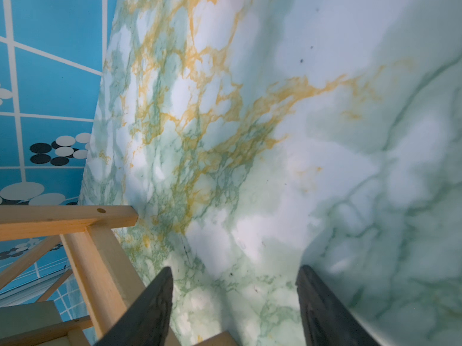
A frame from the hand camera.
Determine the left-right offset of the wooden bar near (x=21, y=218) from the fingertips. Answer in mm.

That's 151 millimetres to the left.

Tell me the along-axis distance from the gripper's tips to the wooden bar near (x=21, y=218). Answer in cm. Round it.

5 centimetres along the approach axis.

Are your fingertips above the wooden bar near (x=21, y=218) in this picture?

No.

